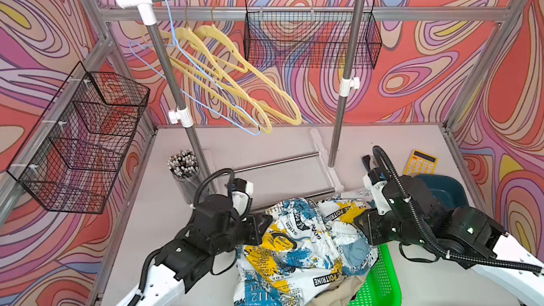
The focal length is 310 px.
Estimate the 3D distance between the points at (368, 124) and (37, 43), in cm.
106.7
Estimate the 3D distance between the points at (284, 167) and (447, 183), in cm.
52.7
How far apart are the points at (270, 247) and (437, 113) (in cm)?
89.9
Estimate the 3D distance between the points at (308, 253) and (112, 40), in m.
0.852
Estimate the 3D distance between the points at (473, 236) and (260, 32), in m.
0.816
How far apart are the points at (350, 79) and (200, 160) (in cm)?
44.2
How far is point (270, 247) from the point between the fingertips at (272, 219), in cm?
6.7
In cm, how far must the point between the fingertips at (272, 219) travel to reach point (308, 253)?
11.8
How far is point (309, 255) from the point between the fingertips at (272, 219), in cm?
12.6
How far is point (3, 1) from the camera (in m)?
0.618
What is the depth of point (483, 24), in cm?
95.2
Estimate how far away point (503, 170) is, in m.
0.971
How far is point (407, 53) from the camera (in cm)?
103.7
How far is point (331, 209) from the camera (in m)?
0.847
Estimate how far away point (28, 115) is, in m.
0.676
